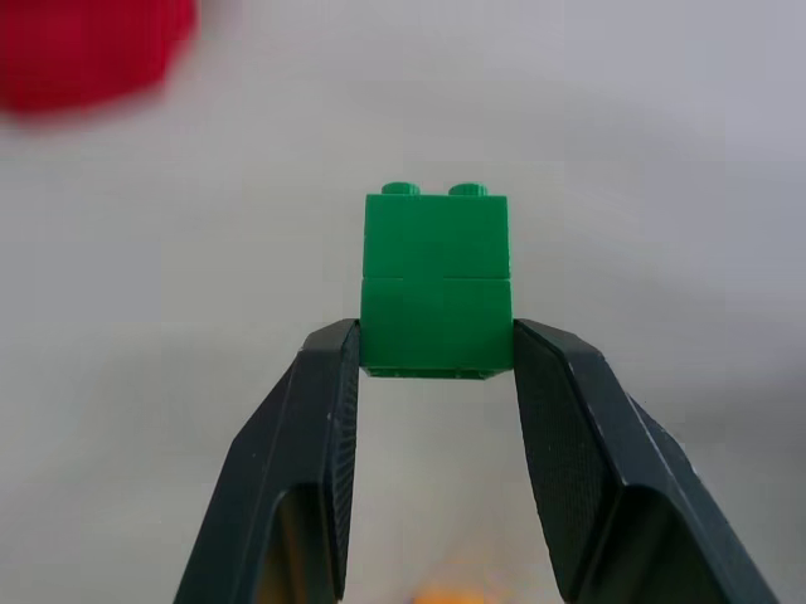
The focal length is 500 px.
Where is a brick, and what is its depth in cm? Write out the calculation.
Location: (437, 283)
Edge pixels: (363, 280), (510, 280)
Span in the image = 510 - 363 = 147 px
True span ≈ 2.9 cm
Distance from the camera = focal length · true span / span in the image = 500 · 2.9 / 147 = 9.9 cm
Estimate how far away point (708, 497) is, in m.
0.06
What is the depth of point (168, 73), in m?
0.23
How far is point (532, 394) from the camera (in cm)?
8.5
